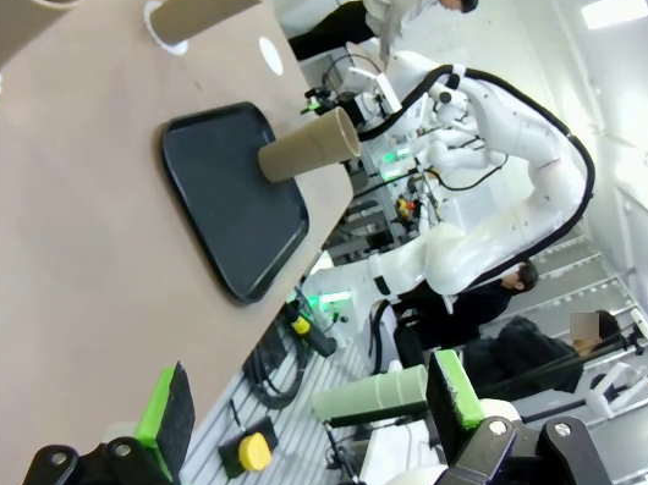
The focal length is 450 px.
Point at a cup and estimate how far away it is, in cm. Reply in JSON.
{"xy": [327, 139], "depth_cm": 68.5}
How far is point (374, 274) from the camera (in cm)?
106.7
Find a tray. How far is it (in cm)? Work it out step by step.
Location: (251, 221)
Opposite edges: (201, 114), (275, 275)
Apparent size = √((275 - 201)² + (275 - 114)²) = 177 px
Real size ≈ 26.0 cm
Distance = focal length × real size / apparent size = 450 × 26.0 / 177 = 66.1 cm
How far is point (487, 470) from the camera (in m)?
0.074
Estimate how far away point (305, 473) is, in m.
0.806
